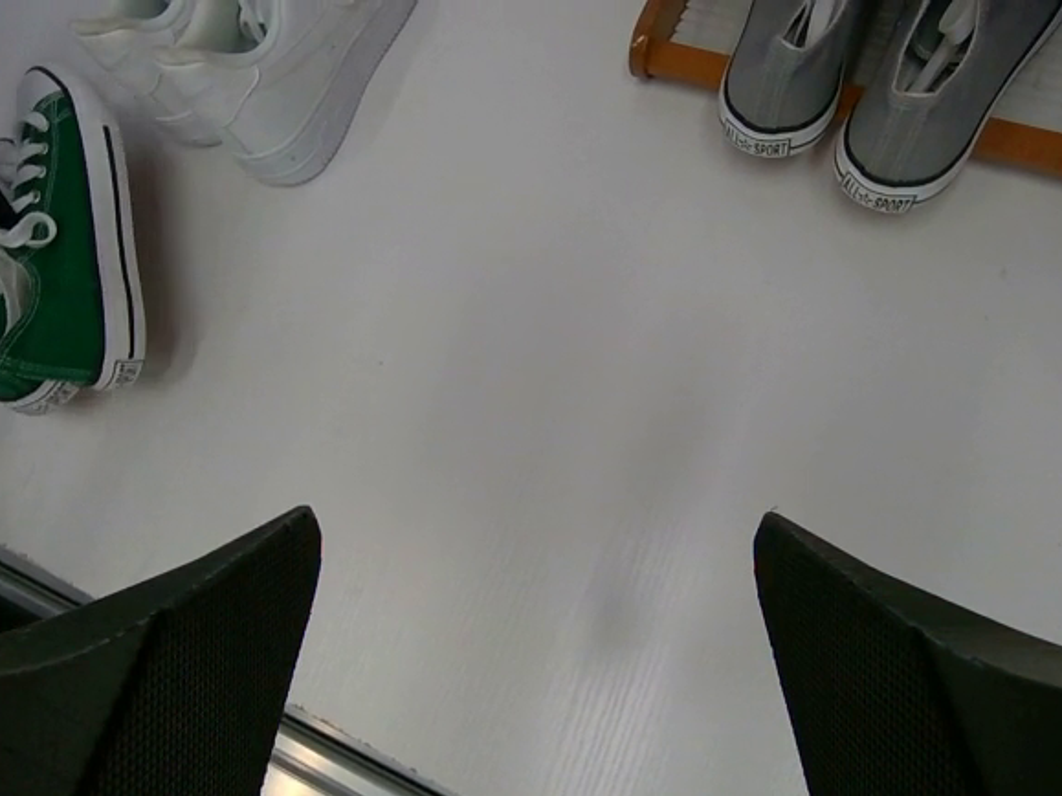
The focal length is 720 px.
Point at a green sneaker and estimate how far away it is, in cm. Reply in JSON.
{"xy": [54, 285], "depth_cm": 44.8}
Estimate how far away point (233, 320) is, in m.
0.507
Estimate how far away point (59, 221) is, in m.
0.450
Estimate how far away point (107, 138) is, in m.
0.471
